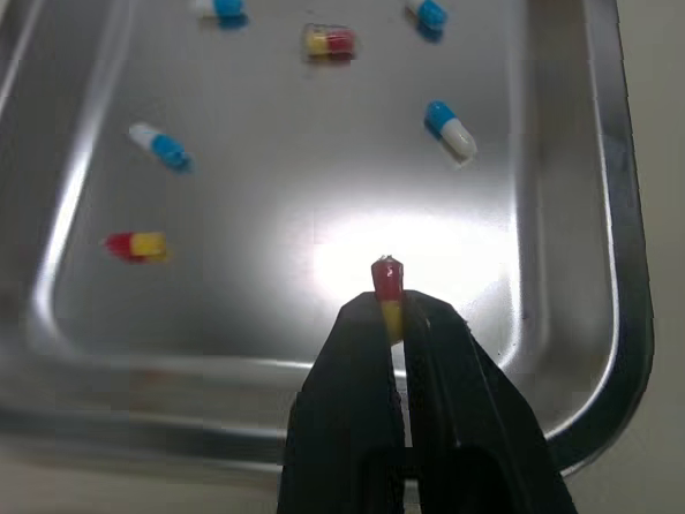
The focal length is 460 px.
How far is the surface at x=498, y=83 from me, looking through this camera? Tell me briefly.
176 millimetres or so.
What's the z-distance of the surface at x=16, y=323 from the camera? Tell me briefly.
It's about 151 millimetres away.
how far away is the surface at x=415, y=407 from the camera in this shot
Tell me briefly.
Maybe 79 millimetres.
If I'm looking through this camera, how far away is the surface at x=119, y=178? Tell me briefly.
The surface at x=119, y=178 sits about 174 millimetres away.
